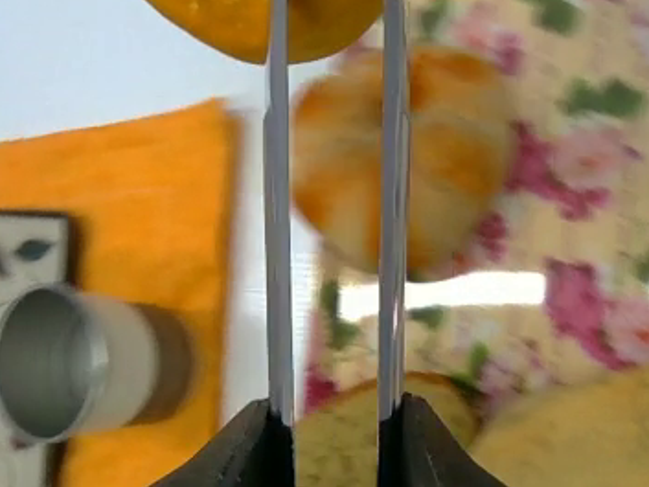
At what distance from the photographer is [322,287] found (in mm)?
372

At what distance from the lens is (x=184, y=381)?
1.278 ft

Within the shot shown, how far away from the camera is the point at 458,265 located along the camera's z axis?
1.117ft

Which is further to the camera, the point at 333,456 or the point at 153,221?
the point at 153,221

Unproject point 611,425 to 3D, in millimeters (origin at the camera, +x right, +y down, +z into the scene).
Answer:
(105, 67, 256)

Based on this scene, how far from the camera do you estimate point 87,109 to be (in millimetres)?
478

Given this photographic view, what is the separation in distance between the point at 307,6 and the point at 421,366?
203 millimetres

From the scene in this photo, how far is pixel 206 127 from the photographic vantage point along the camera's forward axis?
42.1 cm

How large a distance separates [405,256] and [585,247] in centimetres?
8.0

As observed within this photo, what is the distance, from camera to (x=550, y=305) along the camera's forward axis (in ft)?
1.04

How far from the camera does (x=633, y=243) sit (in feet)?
1.00

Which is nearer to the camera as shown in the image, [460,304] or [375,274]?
[460,304]

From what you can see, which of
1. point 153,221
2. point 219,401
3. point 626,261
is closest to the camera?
point 626,261

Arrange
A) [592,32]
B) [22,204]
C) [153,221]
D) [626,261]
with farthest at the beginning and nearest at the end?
1. [22,204]
2. [153,221]
3. [592,32]
4. [626,261]

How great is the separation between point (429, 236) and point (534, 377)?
79 millimetres

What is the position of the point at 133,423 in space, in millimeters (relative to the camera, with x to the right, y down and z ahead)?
(-99, 94, 376)

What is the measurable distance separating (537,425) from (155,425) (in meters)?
0.23

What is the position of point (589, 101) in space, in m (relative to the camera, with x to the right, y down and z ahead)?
(0.118, -0.063, 0.324)

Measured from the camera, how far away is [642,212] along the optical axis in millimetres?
306

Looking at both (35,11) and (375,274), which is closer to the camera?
(375,274)

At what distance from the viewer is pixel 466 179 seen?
1.013ft

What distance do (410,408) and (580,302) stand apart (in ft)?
0.68

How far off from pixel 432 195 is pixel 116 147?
0.23m
